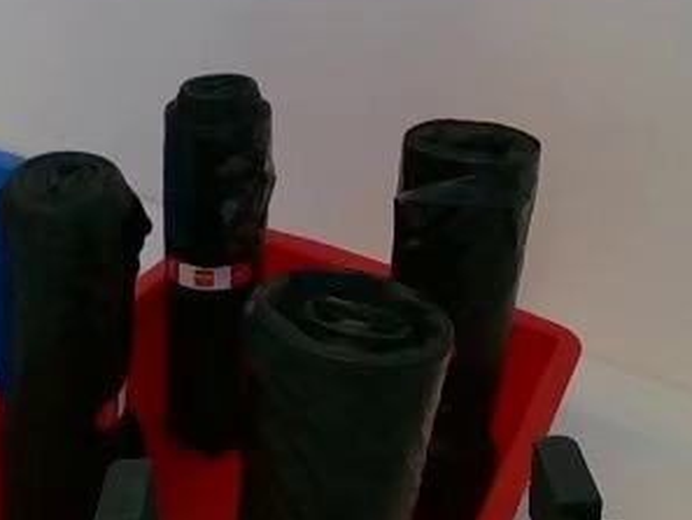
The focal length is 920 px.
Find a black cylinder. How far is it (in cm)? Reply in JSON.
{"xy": [71, 222], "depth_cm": 24.4}
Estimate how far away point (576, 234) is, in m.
0.472
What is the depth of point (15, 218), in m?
0.245
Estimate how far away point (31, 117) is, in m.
0.627
